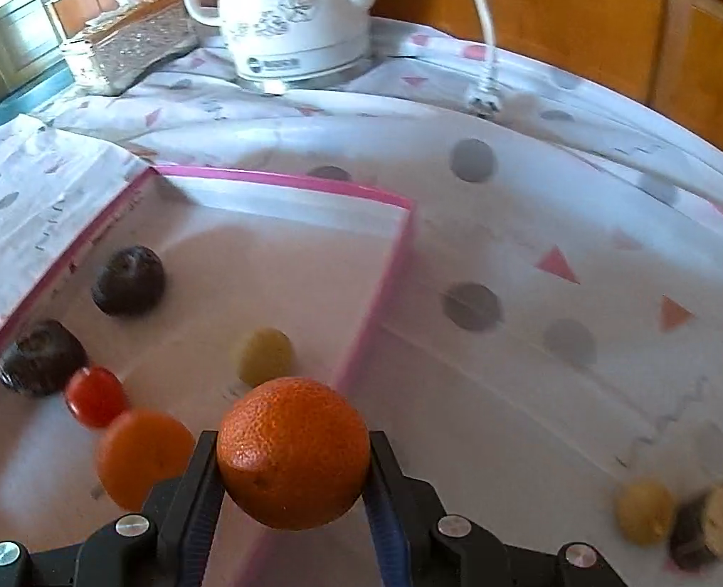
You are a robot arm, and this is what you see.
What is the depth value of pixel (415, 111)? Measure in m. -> Pixel (415, 111) has a depth from the camera of 0.288 meters.
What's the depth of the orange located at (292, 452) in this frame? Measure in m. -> Along the camera's viewing axis, the orange located at (292, 452) is 0.090 meters out.
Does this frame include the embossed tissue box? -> Yes.
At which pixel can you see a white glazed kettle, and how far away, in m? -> (294, 8), 0.322 meters
